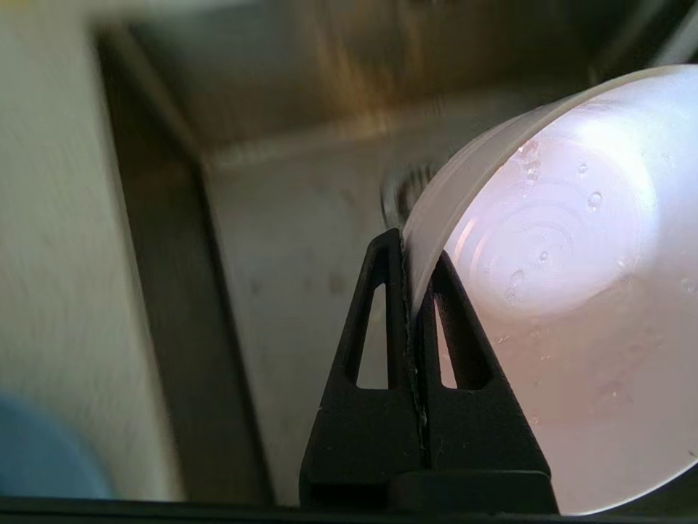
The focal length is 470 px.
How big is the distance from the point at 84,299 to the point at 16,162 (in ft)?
0.31

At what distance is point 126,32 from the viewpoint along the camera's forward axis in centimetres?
34.2

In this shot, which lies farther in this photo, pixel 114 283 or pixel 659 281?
pixel 114 283

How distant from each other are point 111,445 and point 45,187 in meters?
0.15

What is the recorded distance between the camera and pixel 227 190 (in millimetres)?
488

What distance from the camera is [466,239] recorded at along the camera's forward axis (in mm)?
170

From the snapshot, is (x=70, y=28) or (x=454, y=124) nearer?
(x=70, y=28)

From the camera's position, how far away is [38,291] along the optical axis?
26.8 cm

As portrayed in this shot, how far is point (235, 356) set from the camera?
0.45m

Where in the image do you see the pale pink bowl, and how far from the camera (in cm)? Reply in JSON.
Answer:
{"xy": [616, 291], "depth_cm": 18.5}

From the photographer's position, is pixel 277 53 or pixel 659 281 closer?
pixel 659 281

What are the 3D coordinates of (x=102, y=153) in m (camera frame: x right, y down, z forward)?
(-0.150, -0.066, 0.290)

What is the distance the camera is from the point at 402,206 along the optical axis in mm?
499

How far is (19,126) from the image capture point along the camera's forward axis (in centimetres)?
28.5

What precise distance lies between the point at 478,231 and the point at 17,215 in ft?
0.86

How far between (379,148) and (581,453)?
391mm

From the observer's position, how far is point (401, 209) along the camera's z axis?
499 mm

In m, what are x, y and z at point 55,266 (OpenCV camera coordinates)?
(-0.168, 0.003, 0.271)
